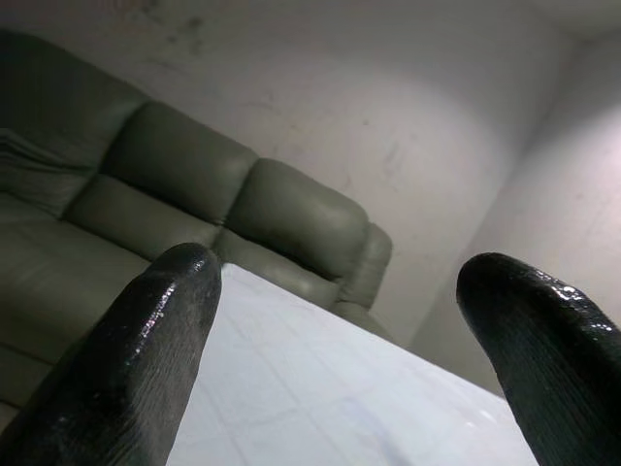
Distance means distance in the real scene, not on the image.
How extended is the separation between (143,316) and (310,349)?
561mm

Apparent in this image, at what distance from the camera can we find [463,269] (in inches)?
4.10

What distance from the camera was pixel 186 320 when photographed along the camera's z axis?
0.078m

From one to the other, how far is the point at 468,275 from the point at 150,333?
75mm

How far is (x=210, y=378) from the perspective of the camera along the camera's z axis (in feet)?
1.325

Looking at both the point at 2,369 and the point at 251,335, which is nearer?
the point at 251,335

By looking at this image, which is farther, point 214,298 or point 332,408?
point 332,408

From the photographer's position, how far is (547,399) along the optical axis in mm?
70

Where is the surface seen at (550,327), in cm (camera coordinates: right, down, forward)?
(4.2, 1.7, 7.0)

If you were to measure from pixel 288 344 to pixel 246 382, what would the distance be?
15.5 cm

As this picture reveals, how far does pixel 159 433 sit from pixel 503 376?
0.070m

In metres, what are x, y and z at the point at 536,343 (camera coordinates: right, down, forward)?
(0.041, 0.021, 0.073)

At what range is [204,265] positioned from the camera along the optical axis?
0.091 meters

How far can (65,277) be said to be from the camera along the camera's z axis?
3.144ft

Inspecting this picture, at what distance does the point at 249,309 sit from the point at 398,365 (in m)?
0.305

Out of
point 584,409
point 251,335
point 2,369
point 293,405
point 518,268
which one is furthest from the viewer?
point 2,369

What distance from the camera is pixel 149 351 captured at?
62 mm

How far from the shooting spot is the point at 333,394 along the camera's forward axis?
0.504 metres

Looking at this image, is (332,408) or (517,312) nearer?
(517,312)

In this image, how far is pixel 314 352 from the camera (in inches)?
23.66

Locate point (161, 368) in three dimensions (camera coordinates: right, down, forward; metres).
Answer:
(-0.026, 0.023, 0.067)

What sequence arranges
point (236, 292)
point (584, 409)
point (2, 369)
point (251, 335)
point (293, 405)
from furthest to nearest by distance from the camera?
1. point (2, 369)
2. point (236, 292)
3. point (251, 335)
4. point (293, 405)
5. point (584, 409)
